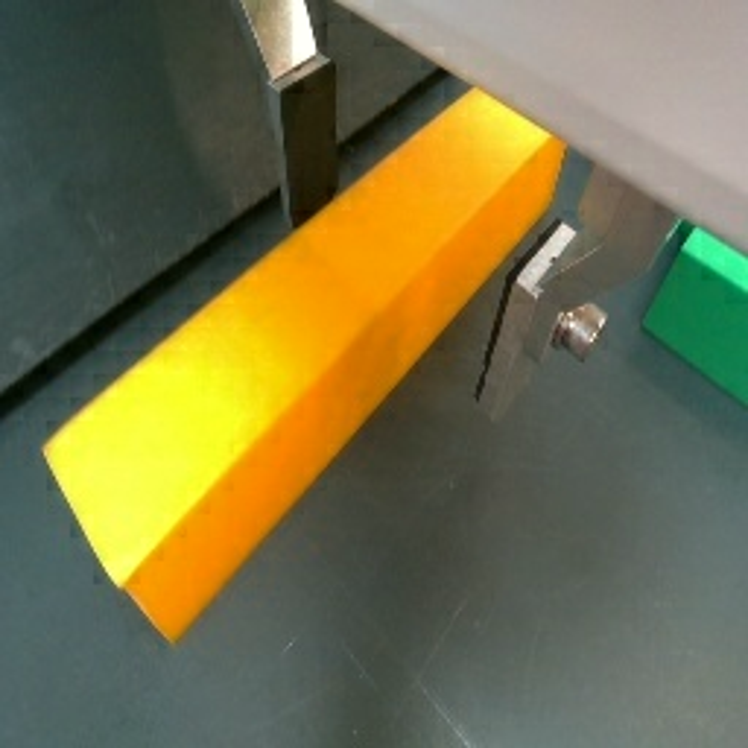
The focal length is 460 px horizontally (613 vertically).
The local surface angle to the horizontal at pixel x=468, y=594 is 0 deg.
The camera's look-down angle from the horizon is 52 deg.
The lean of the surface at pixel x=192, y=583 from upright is 0 deg.
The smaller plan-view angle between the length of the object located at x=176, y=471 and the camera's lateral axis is 46 deg.
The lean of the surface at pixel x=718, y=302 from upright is 2 deg.
